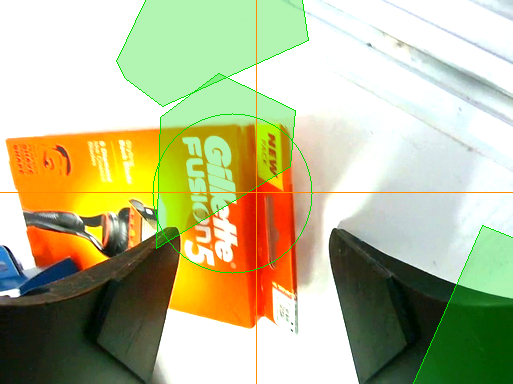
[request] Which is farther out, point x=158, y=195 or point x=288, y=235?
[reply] point x=158, y=195
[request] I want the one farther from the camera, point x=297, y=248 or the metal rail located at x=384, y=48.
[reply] point x=297, y=248
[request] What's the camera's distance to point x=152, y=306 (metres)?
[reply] 0.112 m
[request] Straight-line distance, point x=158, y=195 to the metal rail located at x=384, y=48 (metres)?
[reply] 0.124 m
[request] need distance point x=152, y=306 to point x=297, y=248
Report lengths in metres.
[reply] 0.077 m
